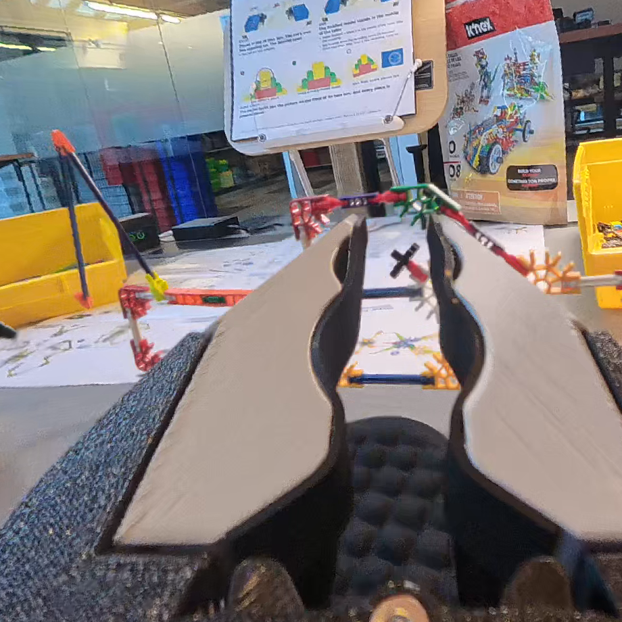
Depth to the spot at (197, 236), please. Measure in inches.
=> 41.2 inches
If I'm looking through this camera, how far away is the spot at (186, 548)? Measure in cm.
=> 6.8 centimeters
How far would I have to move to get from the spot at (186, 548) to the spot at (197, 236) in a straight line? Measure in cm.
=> 101.0 centimeters
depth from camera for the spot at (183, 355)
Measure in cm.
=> 9.5 centimeters
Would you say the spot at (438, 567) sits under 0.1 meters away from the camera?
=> no
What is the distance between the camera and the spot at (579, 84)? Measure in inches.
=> 106.7 inches
